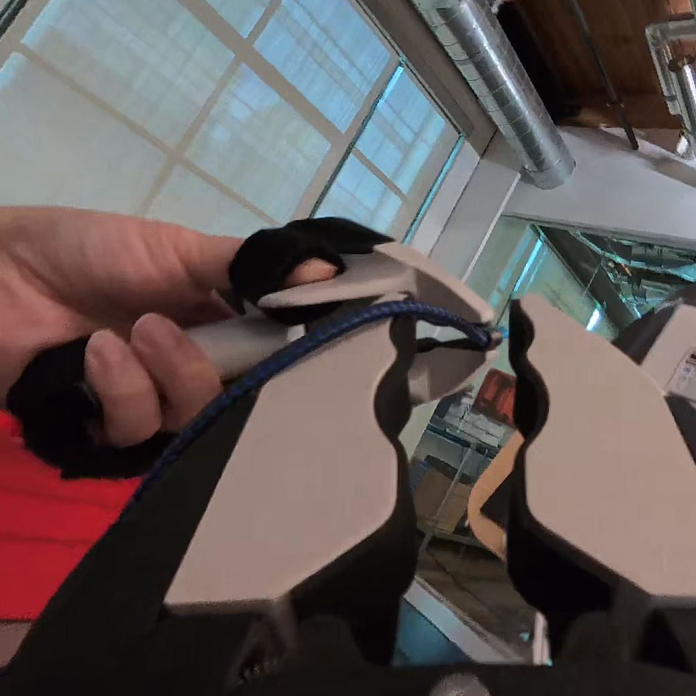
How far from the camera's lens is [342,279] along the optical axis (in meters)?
0.197

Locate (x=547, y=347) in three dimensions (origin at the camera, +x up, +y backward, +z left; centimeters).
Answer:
(0.0, -10.0, -4.0)

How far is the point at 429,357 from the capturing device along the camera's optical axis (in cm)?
18.8

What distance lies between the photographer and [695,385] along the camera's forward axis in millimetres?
447

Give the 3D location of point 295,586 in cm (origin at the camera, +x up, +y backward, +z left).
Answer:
(-2.8, -6.8, 0.5)

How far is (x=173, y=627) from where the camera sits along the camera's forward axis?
0.068m

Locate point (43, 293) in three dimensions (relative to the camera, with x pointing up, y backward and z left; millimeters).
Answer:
(19, -215, 99)

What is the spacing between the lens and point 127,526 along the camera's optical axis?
0.266ft

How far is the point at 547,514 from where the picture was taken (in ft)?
0.229

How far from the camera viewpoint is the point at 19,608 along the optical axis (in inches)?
13.89

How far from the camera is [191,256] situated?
0.213 meters

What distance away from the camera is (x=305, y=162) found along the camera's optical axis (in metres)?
3.291
